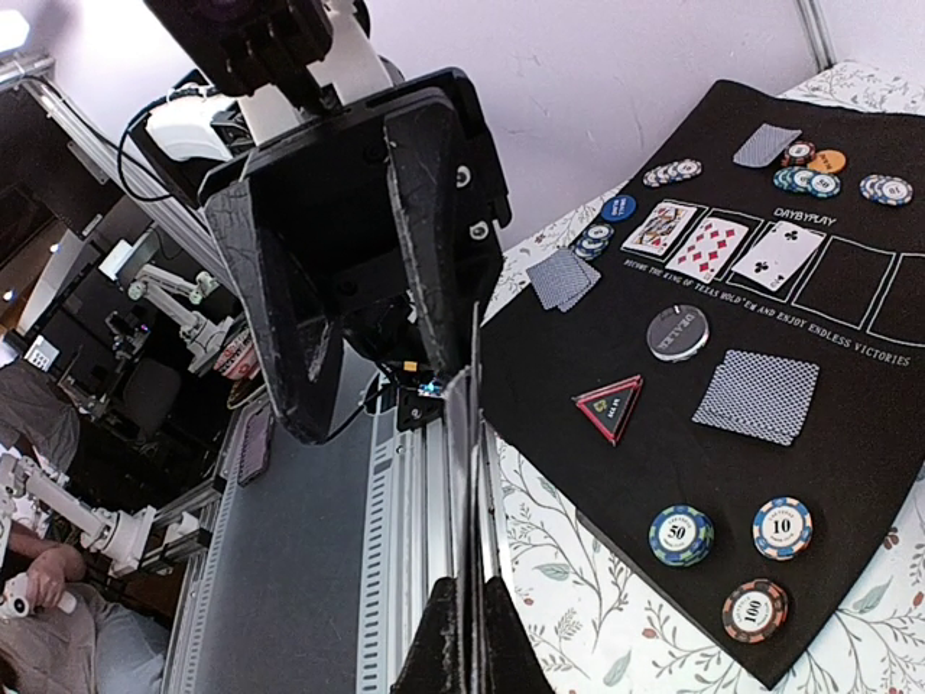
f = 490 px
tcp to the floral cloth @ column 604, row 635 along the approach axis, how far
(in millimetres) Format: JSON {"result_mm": 120}
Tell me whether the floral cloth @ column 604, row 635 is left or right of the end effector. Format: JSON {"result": "right"}
